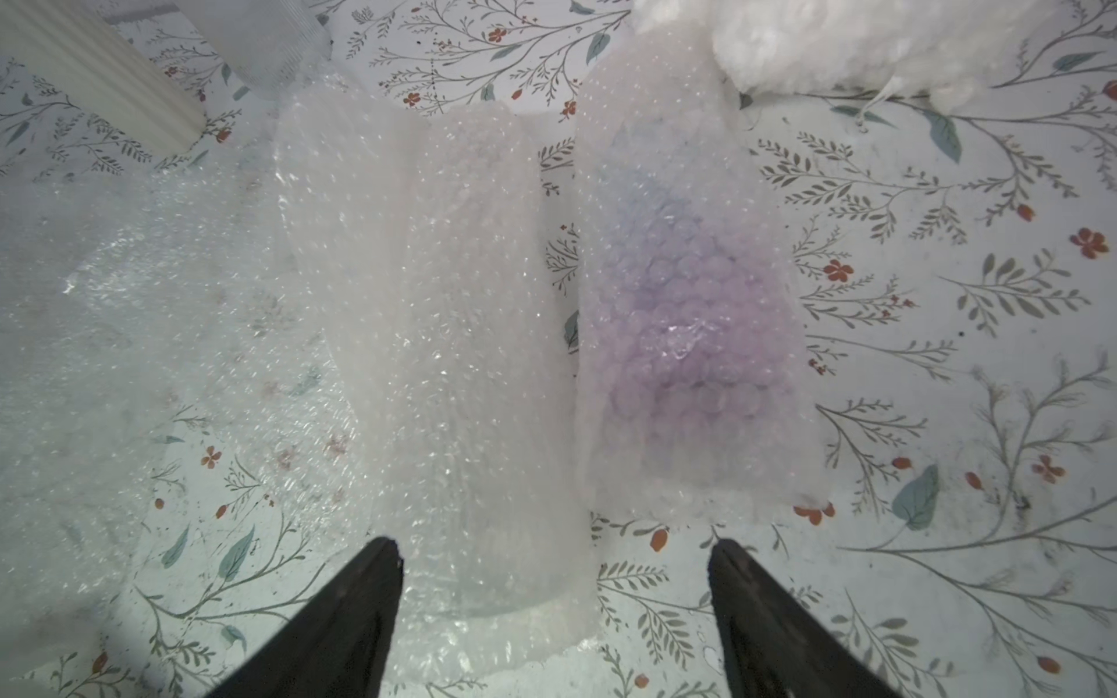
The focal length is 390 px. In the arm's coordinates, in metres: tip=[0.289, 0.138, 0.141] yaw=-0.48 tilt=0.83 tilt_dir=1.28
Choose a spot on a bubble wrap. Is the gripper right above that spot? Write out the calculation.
Bubble wrap: pixel (683, 289)
Going straight down, the gripper lands at: (601, 527)
Error right in the picture ≈ 0.041 m
Error up in the picture ≈ 0.082 m
Picture right, in the arm's axes = (cos(yaw), sin(yaw)) = (cos(-0.48), sin(-0.48)) = (0.887, -0.462)
Picture up, in the arm's axes = (-sin(yaw), cos(yaw)) = (0.462, 0.887)
Move = error right × picture right + error up × picture up = 0.041 × (0.887, -0.462) + 0.082 × (0.462, 0.887) = (0.074, 0.054) m
Goal = tip + move = (0.289, 0.138) + (0.074, 0.054) = (0.363, 0.192) m
Length of the move = √(0.074² + 0.054²) = 0.092 m
Lined up (within 0.02 m)? 0.092 ≥ 0.02, so no
